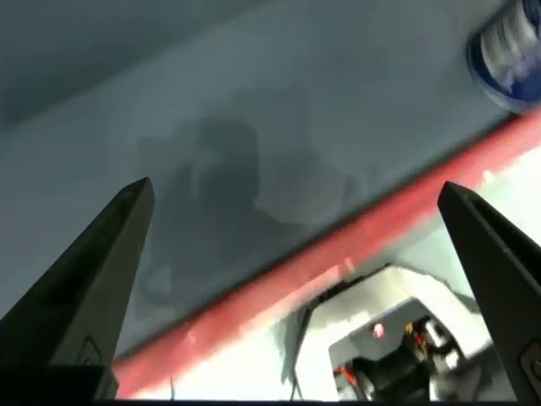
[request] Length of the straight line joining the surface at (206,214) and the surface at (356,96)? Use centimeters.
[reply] 11.6cm
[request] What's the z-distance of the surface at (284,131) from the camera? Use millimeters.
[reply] 221mm
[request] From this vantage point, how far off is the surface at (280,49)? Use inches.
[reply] 9.3in
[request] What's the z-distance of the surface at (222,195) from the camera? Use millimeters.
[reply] 211mm
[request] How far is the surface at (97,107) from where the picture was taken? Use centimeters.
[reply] 22.1cm
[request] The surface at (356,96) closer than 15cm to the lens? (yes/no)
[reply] no
